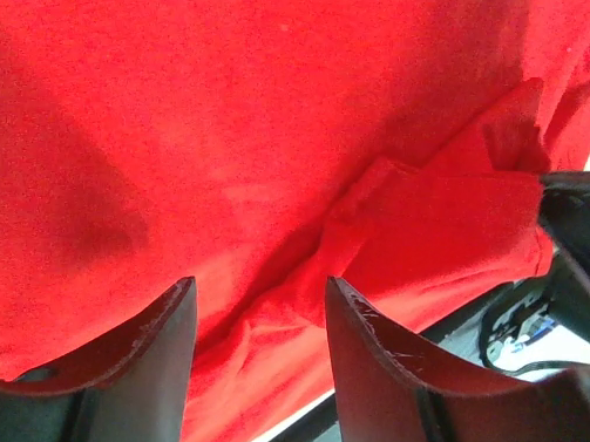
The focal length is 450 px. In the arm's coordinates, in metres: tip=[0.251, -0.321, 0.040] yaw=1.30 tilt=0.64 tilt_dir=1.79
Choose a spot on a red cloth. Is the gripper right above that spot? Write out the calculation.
Red cloth: at (119, 121)
Where the gripper would land: (220, 243)
Gap right in the image ~ -0.028 m
Gap up in the image ~ 0.053 m
Image right, in the arm's axes = (cos(yaw), sin(yaw)) = (cos(1.30), sin(1.30)) = (0.267, 0.964)
Image up, in the arm's axes = (-sin(yaw), cos(yaw)) = (-0.964, 0.267)
Move = gap right * image right + gap up * image up = -0.028 * (0.267, 0.964) + 0.053 * (-0.964, 0.267) = (-0.059, -0.013) m
Goal = tip + move = (0.251, -0.321) + (-0.059, -0.013) = (0.192, -0.334) m
Distance to move = sqrt((-0.059)**2 + (-0.013)**2) = 0.060 m
Lined up (within 0.02 m)? 0.060 >= 0.02, so no
